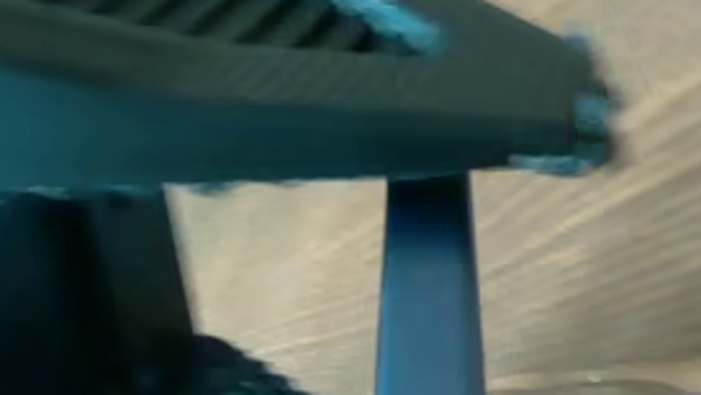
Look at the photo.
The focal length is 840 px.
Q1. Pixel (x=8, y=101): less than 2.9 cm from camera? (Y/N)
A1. N.

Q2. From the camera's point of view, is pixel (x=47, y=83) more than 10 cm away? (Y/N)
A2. N.

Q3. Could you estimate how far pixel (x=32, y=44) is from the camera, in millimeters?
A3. 68 mm.

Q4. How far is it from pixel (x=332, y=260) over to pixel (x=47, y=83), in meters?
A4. 0.489 m.

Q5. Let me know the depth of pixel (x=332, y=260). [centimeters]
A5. 55.4 cm.

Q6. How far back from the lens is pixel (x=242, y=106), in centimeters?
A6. 6.8 cm.

